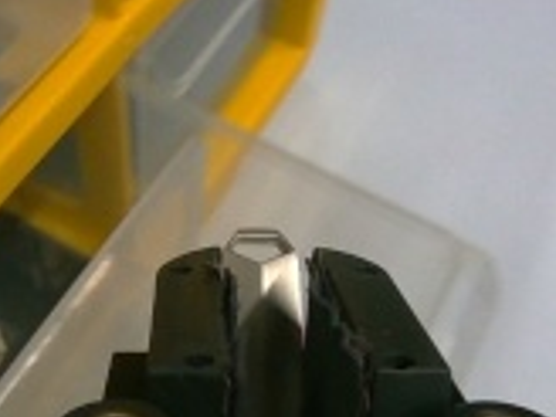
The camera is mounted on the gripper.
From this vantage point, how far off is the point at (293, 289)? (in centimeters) 9.7 cm
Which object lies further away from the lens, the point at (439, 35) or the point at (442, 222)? the point at (439, 35)
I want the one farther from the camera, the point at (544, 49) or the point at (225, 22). the point at (544, 49)
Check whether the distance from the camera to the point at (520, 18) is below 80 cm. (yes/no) yes
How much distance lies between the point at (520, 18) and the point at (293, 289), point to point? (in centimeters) 32.2 cm
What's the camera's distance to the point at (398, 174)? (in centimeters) 31.3 cm
